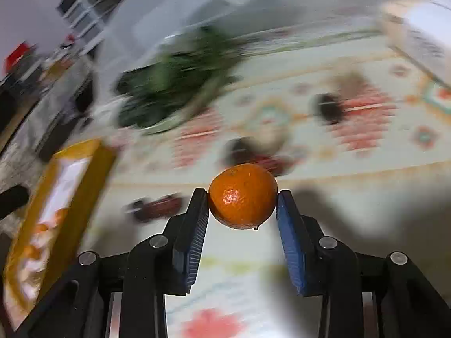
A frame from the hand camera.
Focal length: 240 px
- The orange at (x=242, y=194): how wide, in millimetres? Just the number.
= 33
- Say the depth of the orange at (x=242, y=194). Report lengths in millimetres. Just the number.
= 111
